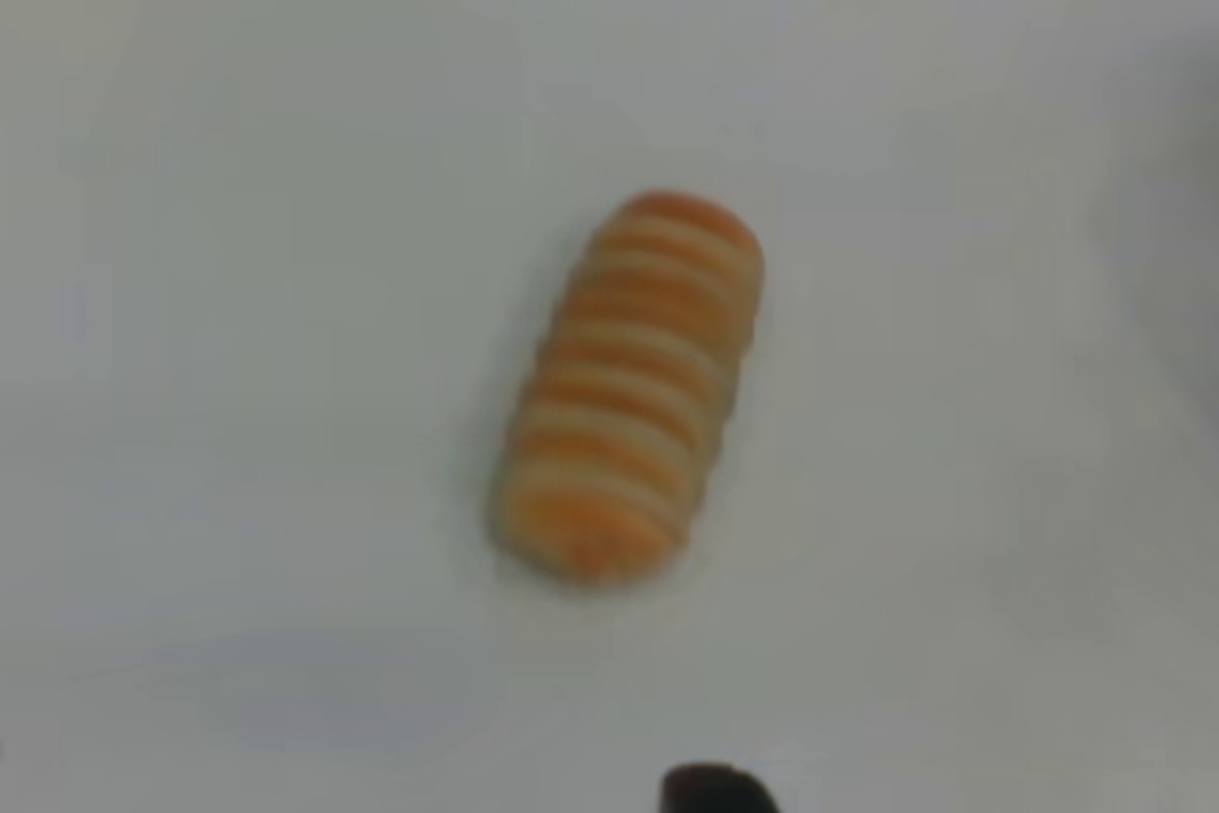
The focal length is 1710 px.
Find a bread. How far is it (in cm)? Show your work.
Location: (631, 391)
Edges: (536, 357), (728, 421)
Size in pixels = sqrt((728 - 536)^2 + (421 - 357)^2) = 202 px
Physical size: about 6.3 cm
Distance = focal length * physical size / size in pixels = 1710 * 6.3 / 202 = 53.3 cm
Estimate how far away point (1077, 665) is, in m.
0.532
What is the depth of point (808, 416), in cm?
57.5
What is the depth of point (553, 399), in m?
0.528
